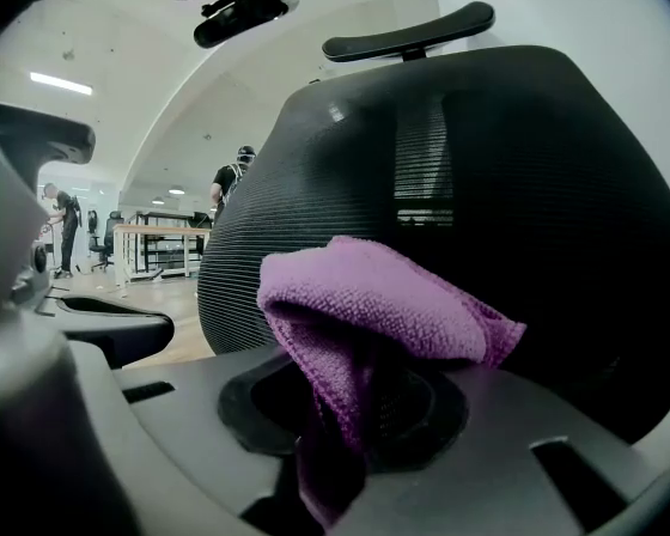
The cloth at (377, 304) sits 8 cm from the camera.
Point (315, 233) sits 14 cm from the camera.
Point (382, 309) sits 8 cm from the camera.
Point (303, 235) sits 14 cm from the camera.
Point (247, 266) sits 16 cm from the camera.
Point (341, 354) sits 9 cm from the camera.
